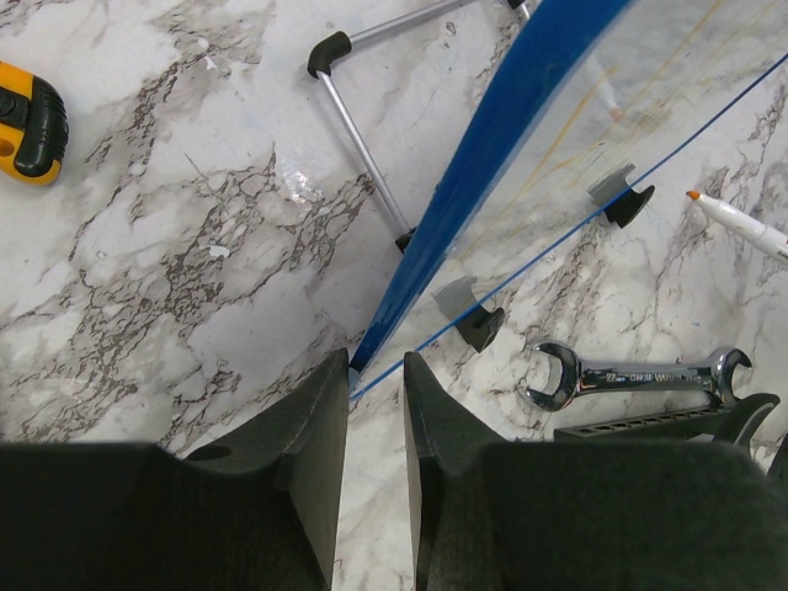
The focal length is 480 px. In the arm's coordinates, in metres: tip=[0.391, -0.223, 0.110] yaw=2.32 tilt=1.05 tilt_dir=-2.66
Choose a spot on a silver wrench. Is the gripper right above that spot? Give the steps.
Silver wrench: pixel (634, 372)
Spot straight below the gripper: (305, 360)
Gap right in the image ≈ 0.218 m
Gap up in the image ≈ -0.009 m
Image right, in the arm's axes = (cos(yaw), sin(yaw)) = (cos(2.32), sin(2.32)) = (-0.681, 0.732)
Image up, in the arm's axes = (-sin(yaw), cos(yaw)) = (-0.732, -0.681)
Move = gap right * image right + gap up * image up = 0.218 * (-0.681, 0.732) + (-0.009) * (-0.732, -0.681) = (-0.142, 0.166) m
Target = tip + move = (0.391, -0.223) + (-0.142, 0.166) = (0.249, -0.057) m
Distance to move = sqrt((-0.142)^2 + 0.166^2) = 0.218 m
Lined up (within 0.02 m)? 0.218 >= 0.02, so no
